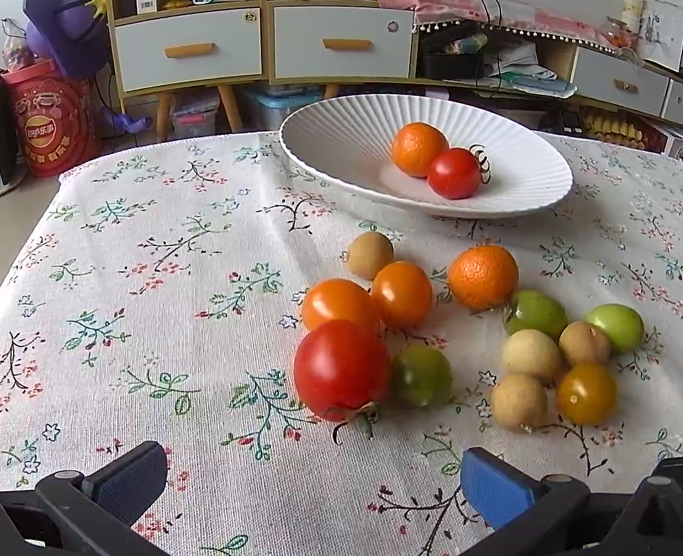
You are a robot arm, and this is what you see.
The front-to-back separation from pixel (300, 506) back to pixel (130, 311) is 76 millimeters.
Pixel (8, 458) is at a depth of 147 millimeters.
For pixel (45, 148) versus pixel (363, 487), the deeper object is pixel (45, 148).
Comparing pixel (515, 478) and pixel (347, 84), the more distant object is pixel (347, 84).
